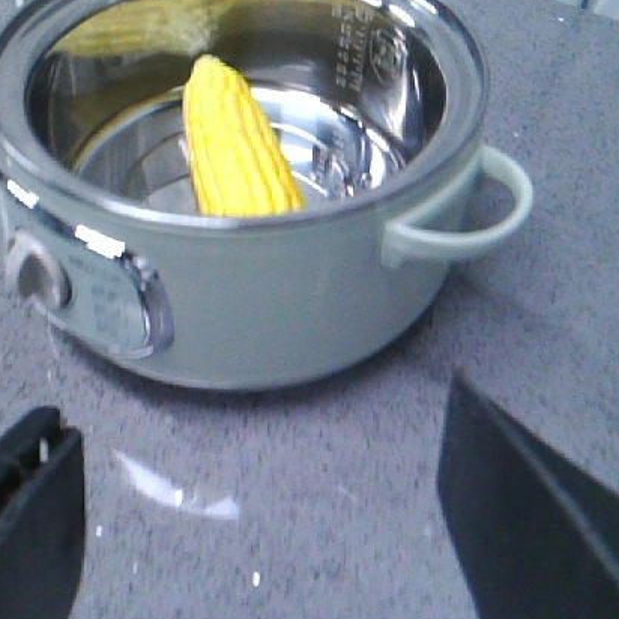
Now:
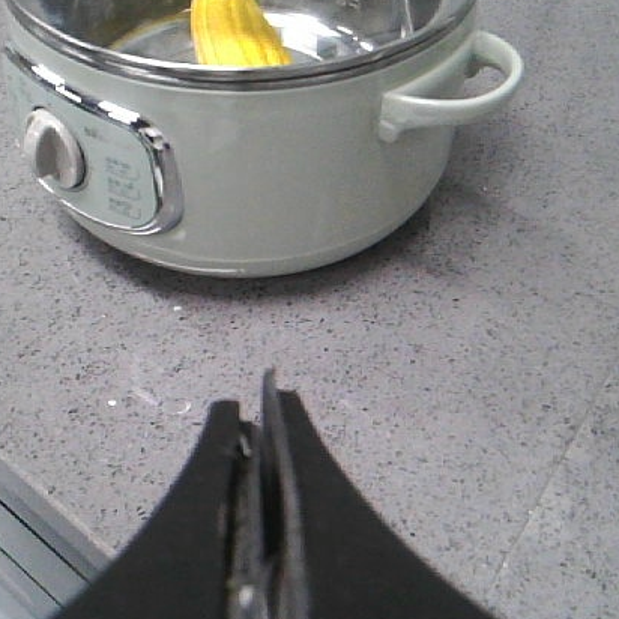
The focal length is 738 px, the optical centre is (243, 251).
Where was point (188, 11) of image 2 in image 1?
[180, 94]
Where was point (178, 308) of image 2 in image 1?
[169, 419]
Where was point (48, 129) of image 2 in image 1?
[31, 255]
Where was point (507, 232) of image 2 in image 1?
[514, 331]
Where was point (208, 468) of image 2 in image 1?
on the gripper
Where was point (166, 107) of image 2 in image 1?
[154, 244]
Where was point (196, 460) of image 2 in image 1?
on the gripper
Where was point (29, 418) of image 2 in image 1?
hidden
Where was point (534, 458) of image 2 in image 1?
hidden
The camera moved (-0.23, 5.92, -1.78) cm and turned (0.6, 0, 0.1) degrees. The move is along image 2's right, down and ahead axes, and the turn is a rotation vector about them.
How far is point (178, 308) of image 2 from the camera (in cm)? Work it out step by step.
Match in image 1: (169, 419)
Lens distortion: small
Corrected for the turn = (169, 419) rotated by (-0.6, 0, -0.1) degrees = (169, 427)
Disparity in y = 427 - 308 = 119 px
Pixels from centre = 427 - 251 = 176 px
Depth = (focal length * move down - pixels from centre * move ahead) / disparity = (738 * 5.92 - 176 * (-1.78)) / 119 = (4368.96 - (-313.28)) / 119 = 4682.24 / 119 = 39.3 cm
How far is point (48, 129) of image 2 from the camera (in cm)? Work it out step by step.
Match in image 1: (31, 255)
Lens distortion: small
Corrected for the turn = (31, 255) rotated by (-0.6, 0, -0.1) degrees = (31, 263)
Disparity in y = 263 - 129 = 134 px
Pixels from centre = 263 - 251 = 12 px
Depth = (focal length * move down - pixels from centre * move ahead) / disparity = (738 * 5.92 - 12 * (-1.78)) / 134 = (4368.96 - (-21.36)) / 134 = 4390.32 / 134 = 32.8 cm
